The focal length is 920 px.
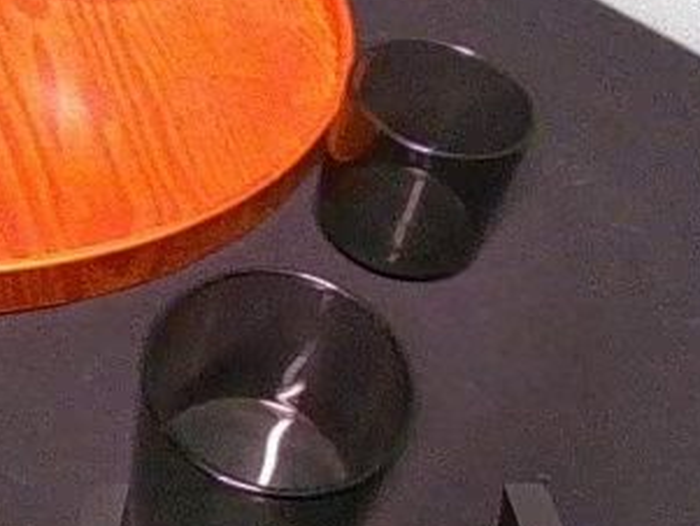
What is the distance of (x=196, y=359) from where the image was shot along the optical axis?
24.8cm

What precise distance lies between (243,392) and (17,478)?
0.218 ft

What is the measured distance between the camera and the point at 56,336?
0.27m

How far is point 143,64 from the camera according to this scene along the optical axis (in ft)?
1.22

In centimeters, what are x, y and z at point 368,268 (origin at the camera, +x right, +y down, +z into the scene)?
(0.6, 0.2, 32.3)

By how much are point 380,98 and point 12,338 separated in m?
0.15

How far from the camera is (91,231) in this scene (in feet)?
0.99

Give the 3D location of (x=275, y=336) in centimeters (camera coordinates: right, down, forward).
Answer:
(-2.1, 2.0, 25.4)

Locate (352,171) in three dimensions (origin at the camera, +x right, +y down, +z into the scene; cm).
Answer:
(0.0, -3.1, 30.7)

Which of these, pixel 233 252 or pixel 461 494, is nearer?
pixel 461 494

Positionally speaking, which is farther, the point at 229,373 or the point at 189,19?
the point at 189,19

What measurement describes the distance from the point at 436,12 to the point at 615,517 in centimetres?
26.7

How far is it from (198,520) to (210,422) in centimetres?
5.7

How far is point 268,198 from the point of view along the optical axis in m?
0.32

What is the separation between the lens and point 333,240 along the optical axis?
0.33 m

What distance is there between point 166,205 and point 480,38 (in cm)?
19.9

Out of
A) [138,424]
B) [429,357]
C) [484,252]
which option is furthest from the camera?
[484,252]

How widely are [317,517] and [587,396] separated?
0.13 metres

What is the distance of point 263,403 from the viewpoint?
0.883ft

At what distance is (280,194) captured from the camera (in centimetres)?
33.0

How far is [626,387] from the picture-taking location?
0.31 m

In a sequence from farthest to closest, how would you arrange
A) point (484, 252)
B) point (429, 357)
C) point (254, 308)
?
point (484, 252), point (429, 357), point (254, 308)

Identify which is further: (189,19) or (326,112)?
(189,19)
